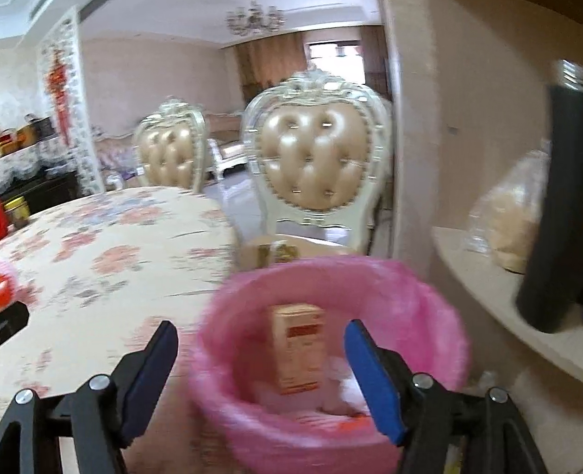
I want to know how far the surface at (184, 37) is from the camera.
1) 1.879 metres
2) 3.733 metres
2) 3.733 metres
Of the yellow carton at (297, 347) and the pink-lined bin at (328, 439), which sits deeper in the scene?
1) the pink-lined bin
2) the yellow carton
2) the yellow carton
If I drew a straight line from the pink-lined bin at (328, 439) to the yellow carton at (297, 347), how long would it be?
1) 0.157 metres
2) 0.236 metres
1) 0.157 metres
